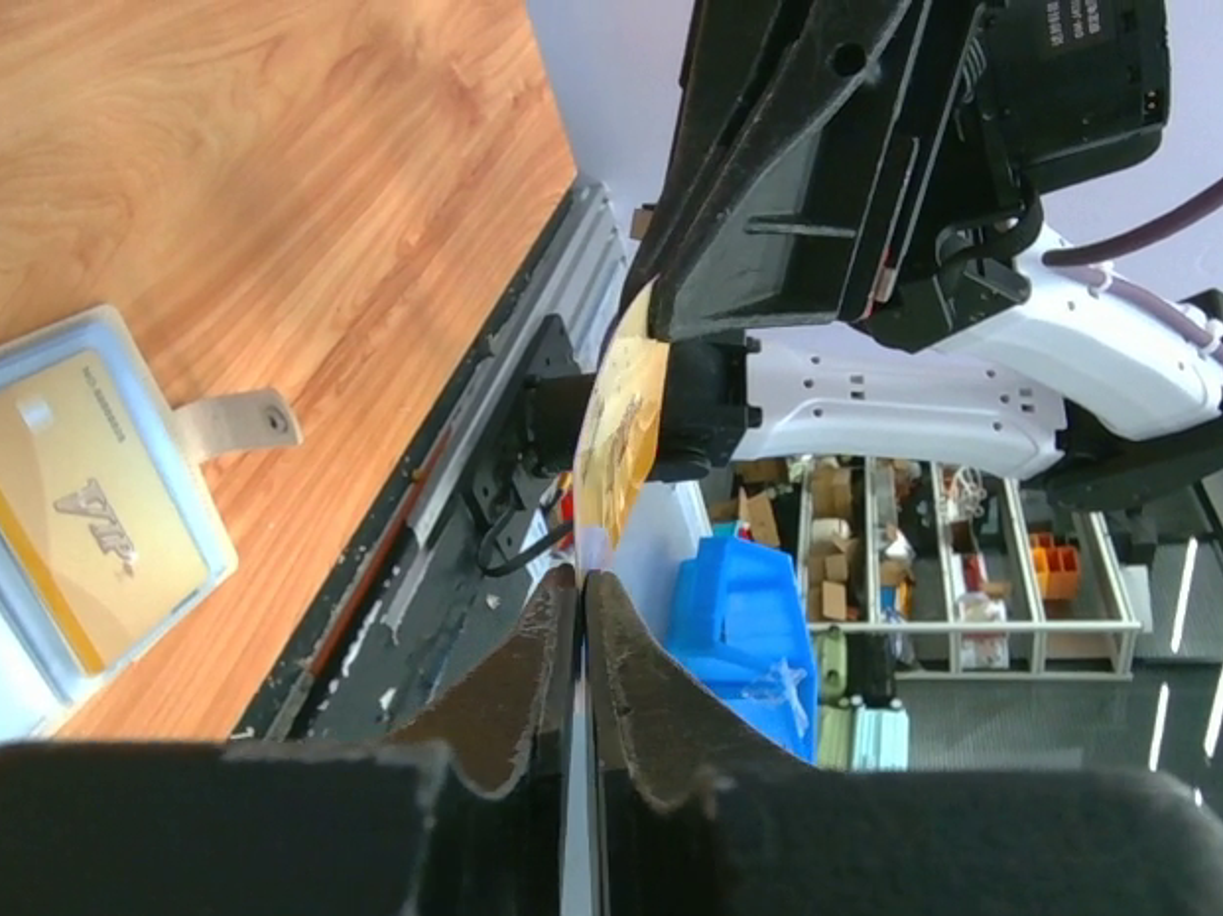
[request] width of the yellow-gold credit card located at [48, 448] in centimetres? Digits only.
[reply] 5.1
[request] length the yellow-gold credit card located at [48, 448] please
(Unit: centimetres) Digits only.
[reply] 8.5
